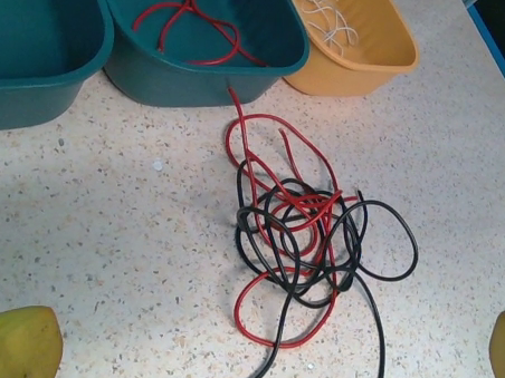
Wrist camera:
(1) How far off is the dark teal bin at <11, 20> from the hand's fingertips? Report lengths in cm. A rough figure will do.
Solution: 30
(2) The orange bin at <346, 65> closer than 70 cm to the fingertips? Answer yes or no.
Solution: yes
